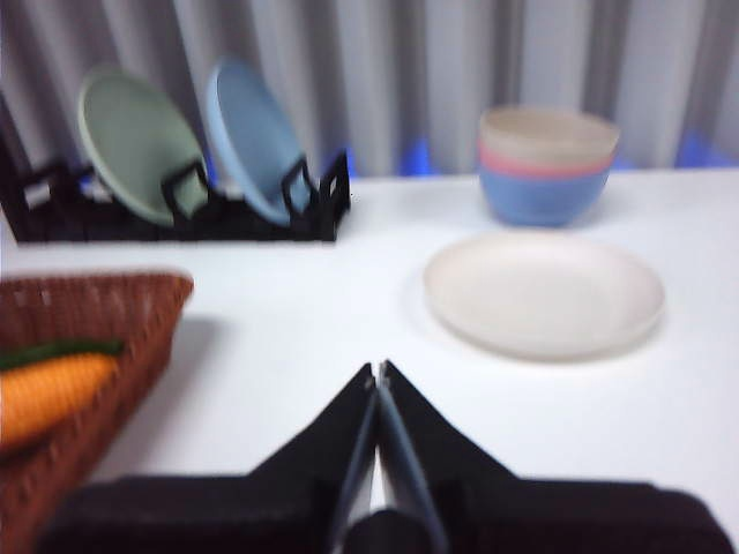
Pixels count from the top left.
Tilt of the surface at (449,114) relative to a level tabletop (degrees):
87
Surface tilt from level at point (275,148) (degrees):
69
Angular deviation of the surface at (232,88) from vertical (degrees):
4
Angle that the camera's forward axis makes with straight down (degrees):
61
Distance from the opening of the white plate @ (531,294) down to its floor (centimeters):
2.4
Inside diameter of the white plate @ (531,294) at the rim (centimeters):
18.4
